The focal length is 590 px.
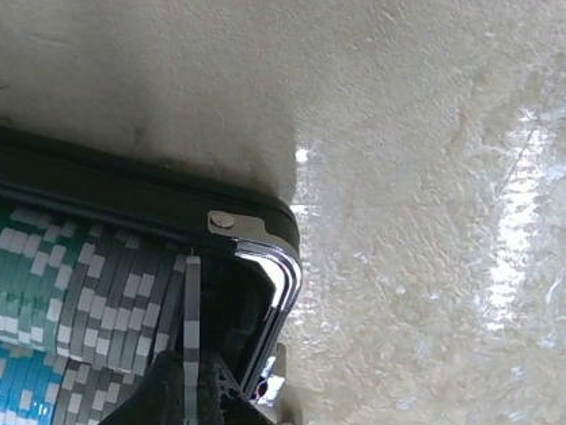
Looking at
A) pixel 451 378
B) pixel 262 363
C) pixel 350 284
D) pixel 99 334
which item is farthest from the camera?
pixel 451 378

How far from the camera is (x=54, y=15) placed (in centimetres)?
14.6

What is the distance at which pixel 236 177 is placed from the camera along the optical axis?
17.1 centimetres

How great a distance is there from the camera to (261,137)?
0.540 feet

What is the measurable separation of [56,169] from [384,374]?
0.448 ft

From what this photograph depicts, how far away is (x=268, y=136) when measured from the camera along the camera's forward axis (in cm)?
16.5

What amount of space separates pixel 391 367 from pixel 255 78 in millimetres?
116

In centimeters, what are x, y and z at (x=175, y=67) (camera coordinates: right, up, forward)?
(-2.8, 3.8, 15.4)

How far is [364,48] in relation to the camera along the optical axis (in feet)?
0.499

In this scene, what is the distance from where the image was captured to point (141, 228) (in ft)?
0.463

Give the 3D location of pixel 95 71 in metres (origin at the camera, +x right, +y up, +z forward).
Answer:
(-0.050, 0.037, 0.154)

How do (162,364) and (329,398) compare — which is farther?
(329,398)

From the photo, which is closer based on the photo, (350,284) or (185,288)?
(185,288)

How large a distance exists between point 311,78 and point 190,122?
34mm

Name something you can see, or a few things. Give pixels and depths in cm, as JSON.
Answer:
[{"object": "thin grey-and-white chip", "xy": [190, 304], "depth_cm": 13.6}]

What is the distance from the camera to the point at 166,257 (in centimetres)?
14.5

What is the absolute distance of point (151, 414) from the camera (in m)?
0.089

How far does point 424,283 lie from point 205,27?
0.103 m
